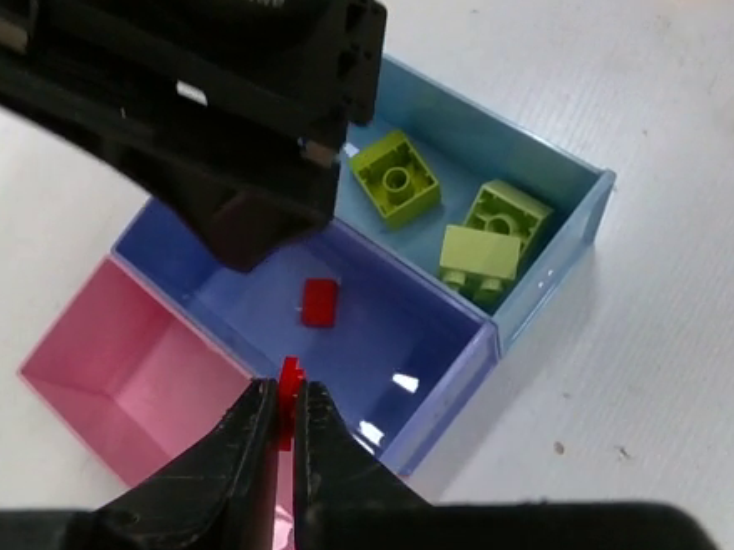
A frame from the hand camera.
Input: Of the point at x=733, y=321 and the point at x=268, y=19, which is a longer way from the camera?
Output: The point at x=733, y=321
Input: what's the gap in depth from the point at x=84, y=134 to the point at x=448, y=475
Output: 5.6 in
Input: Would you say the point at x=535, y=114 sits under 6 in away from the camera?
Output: No
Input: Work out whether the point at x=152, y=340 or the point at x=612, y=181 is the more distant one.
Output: The point at x=152, y=340
